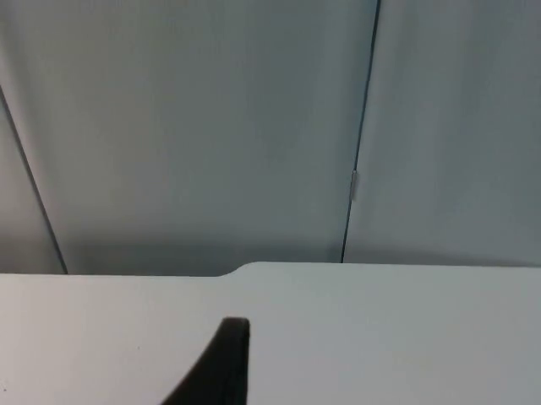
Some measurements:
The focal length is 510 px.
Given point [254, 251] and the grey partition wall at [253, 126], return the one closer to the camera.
the grey partition wall at [253, 126]
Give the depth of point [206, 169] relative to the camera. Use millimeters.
around 651 mm
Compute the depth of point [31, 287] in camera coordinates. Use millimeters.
around 684 mm
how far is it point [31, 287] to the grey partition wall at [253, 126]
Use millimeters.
around 363 mm
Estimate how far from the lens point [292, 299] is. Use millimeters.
around 668 mm
